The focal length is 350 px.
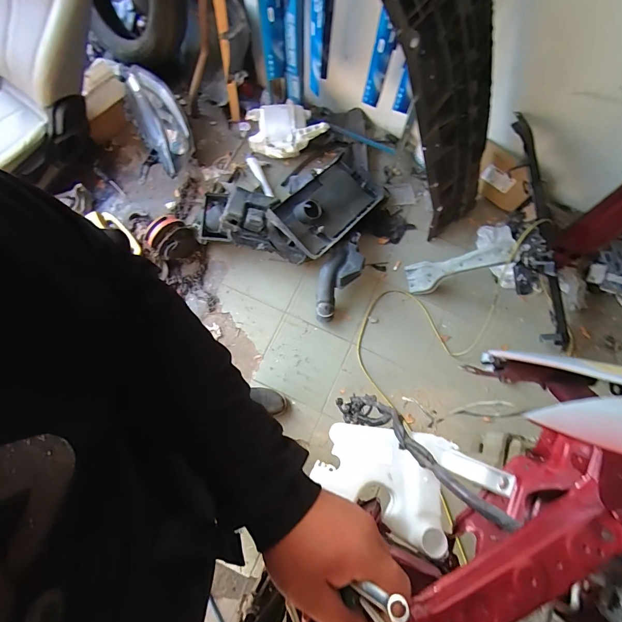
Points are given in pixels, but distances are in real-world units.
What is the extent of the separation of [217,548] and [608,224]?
1.49 metres

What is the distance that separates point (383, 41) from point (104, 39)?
1241mm

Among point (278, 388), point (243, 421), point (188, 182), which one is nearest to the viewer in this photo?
point (243, 421)

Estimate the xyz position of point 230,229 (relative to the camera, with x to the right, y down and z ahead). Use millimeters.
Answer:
(-313, -317, 1368)

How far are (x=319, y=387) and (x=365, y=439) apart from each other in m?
0.77

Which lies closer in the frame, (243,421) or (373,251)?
(243,421)

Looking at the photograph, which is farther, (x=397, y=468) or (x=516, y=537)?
(x=397, y=468)

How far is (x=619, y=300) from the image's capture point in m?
1.50

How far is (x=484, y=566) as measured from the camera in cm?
33.4

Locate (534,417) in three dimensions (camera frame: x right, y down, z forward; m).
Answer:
(0.195, 0.094, 0.307)

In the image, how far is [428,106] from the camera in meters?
1.02

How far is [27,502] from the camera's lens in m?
0.17

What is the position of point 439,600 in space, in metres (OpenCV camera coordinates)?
(0.118, 0.266, 0.323)

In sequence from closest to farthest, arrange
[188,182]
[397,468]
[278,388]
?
[397,468]
[278,388]
[188,182]

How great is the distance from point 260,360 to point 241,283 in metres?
0.34

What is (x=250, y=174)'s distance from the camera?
63.16 inches

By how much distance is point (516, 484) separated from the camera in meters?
0.49

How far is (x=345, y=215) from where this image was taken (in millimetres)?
1464

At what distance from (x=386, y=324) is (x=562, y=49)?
3.665ft

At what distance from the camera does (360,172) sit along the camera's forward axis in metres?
1.55

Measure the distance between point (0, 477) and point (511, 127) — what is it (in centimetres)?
171.1

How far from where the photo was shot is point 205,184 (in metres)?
1.54
